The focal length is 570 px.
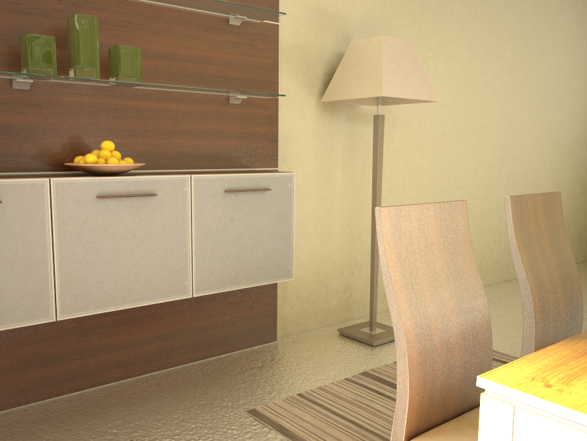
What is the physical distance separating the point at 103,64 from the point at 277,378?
5.68 feet

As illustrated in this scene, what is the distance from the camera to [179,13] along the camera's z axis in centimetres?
284

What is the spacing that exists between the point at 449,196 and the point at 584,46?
8.16 ft

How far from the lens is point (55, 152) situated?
2.52 metres

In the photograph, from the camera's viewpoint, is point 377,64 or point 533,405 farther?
point 377,64

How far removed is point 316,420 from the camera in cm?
245

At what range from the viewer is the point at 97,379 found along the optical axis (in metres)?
2.75

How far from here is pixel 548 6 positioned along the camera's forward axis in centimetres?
513

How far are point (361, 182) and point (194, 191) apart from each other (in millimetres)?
1539

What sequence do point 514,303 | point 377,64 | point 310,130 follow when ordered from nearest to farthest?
point 377,64, point 310,130, point 514,303

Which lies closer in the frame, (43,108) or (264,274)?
(43,108)

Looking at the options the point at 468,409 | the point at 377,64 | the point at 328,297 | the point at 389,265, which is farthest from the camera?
the point at 328,297

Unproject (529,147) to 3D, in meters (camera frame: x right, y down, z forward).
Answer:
(2.12, -0.65, 5.17)

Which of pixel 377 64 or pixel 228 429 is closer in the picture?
pixel 228 429

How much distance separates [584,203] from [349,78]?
3848 mm

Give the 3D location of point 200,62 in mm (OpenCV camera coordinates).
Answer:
(-478, -806, 2936)

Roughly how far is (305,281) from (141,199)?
4.77 ft

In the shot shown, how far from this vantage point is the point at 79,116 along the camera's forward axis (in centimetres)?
257

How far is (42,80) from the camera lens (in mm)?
2345

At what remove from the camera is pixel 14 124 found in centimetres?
241

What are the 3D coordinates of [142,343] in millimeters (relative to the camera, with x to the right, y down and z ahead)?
(-768, 622, 2882)

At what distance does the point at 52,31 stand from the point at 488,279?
393 cm

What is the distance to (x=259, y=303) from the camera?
11.0ft
